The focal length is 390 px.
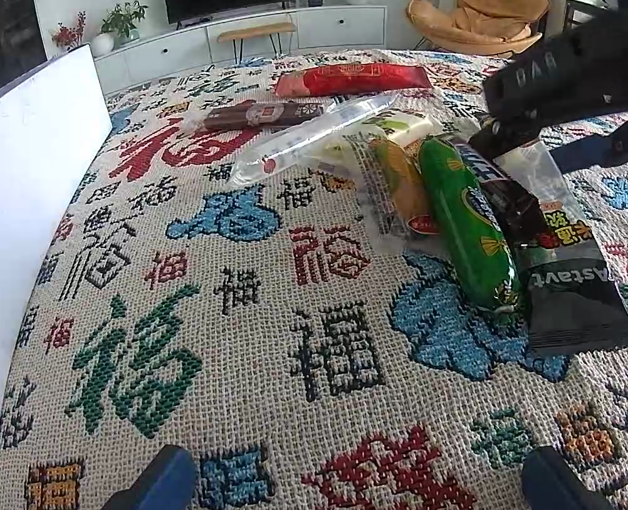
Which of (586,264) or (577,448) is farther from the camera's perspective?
(586,264)

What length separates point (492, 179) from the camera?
16.2 centimetres

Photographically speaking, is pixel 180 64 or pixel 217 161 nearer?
pixel 217 161

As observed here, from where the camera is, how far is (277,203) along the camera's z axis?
20.1 cm

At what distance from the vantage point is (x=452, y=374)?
11.7 cm

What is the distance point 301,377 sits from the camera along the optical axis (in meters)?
0.123

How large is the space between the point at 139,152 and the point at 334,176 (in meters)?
0.171

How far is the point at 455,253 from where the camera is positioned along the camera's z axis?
0.144m

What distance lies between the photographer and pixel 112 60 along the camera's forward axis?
7.252 feet

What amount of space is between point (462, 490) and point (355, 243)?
11.2cm

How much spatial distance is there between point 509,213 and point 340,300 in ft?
0.266

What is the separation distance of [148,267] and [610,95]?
22.0 cm

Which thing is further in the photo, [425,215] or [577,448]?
[425,215]

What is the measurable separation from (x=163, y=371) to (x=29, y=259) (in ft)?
0.423

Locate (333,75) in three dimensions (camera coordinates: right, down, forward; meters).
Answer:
(0.013, -0.159, 0.314)

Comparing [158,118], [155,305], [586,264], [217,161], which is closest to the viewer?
[586,264]

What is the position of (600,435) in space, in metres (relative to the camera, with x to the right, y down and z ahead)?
(0.096, 0.056, 0.092)

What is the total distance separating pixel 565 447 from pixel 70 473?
0.170 meters

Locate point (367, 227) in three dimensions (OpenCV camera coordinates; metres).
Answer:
(0.025, -0.013, 0.180)

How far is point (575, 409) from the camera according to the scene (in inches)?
3.99

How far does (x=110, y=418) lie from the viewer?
0.382ft

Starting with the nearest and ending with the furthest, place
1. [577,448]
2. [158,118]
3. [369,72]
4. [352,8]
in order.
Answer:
[577,448]
[369,72]
[158,118]
[352,8]

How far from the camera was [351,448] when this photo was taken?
10.3cm
